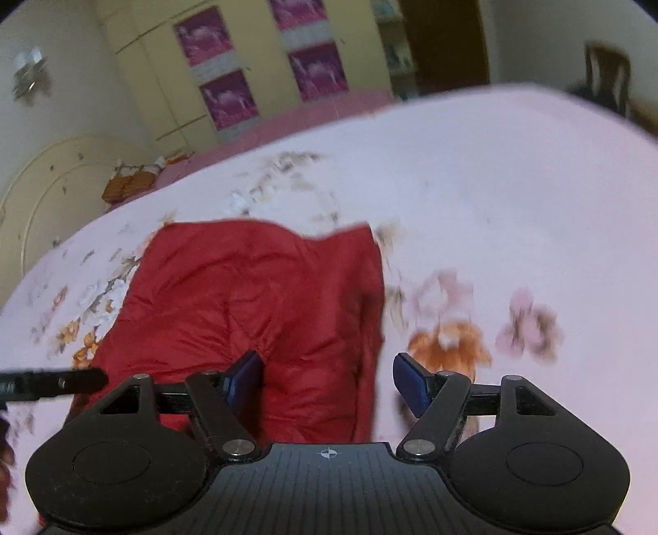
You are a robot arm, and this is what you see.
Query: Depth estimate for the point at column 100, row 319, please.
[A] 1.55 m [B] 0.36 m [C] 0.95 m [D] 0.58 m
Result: B
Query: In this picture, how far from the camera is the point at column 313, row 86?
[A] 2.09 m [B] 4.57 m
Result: A
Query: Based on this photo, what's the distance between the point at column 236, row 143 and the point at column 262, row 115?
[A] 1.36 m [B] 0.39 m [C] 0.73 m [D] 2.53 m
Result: C
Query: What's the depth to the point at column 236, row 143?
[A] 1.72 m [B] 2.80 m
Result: A
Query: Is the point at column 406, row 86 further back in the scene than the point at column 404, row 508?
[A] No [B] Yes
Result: B
